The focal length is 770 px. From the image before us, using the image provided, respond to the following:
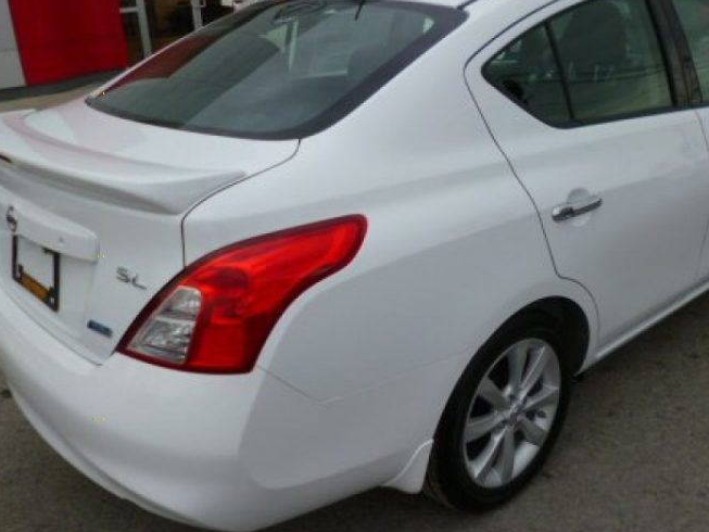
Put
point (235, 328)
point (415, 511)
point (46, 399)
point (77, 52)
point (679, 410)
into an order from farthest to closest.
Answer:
point (77, 52) > point (679, 410) > point (415, 511) > point (46, 399) > point (235, 328)

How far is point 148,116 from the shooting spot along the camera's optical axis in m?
2.35

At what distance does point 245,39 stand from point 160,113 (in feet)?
1.69

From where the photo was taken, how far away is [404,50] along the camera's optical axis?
7.10ft

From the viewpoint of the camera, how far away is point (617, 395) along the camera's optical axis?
3027 millimetres

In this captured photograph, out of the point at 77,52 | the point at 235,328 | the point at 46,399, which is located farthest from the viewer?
the point at 77,52

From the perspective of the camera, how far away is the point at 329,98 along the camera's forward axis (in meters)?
2.09

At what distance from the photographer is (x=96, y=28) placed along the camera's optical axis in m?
10.6

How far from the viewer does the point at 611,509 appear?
2.39 m

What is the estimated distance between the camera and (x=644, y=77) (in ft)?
8.92

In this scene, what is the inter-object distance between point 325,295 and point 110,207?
0.56 metres

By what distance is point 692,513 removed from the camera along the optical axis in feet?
7.70

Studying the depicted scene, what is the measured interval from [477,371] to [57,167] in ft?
4.00

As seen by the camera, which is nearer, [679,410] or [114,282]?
[114,282]

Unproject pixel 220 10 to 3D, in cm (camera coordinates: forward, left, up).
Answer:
(1231, 211, 406)

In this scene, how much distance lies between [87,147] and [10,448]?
136cm

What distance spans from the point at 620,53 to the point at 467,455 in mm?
1492

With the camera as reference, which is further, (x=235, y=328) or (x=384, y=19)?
(x=384, y=19)

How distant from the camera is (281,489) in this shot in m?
1.83

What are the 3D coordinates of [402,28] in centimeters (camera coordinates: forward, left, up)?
(229, -14, 71)

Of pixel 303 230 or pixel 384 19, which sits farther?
pixel 384 19

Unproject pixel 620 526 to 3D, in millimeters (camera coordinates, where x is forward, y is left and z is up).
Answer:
(2322, -821, -802)

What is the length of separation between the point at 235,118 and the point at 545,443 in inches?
57.0
